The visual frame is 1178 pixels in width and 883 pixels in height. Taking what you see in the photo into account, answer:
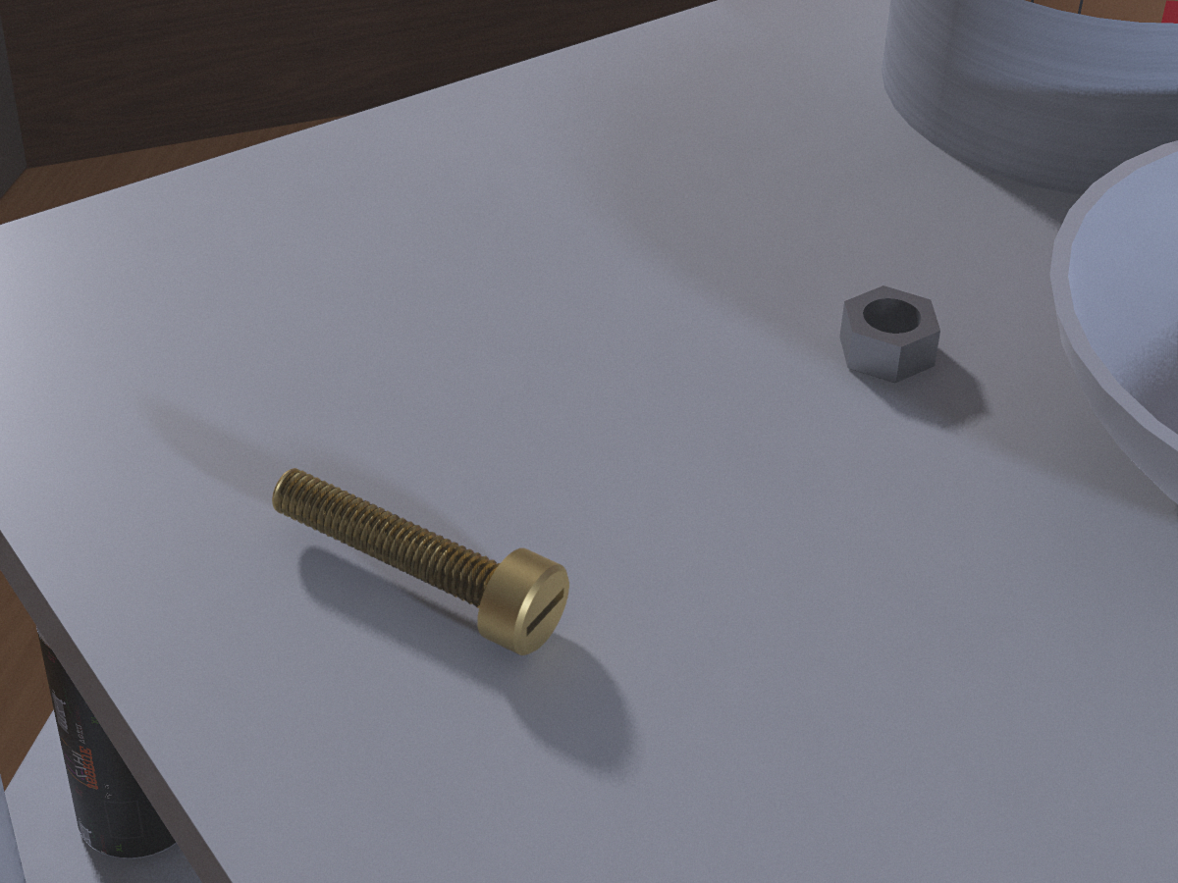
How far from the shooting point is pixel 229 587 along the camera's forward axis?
0.33 meters

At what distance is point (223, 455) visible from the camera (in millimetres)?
358

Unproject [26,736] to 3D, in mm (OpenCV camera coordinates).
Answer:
(-573, 300, 2127)

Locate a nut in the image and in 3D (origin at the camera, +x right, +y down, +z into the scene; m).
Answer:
(889,334), at (0.054, -0.019, 0.374)

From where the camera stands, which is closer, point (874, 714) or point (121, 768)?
point (874, 714)

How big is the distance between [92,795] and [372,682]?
0.61 m

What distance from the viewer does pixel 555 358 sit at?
14.98 inches

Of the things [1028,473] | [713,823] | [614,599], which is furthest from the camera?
[1028,473]

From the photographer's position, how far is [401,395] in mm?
371

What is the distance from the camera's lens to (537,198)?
420 mm

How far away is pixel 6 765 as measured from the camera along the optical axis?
6.878ft

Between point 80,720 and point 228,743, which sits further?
point 80,720

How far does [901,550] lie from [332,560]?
93 millimetres

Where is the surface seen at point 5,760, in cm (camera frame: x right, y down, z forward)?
(-58.7, 32.1, 210.1)

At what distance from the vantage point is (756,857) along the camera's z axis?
29.5 cm

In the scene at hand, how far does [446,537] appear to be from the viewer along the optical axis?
34.4 centimetres

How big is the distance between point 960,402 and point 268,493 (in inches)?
4.86

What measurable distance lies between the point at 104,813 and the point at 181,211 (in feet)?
1.77
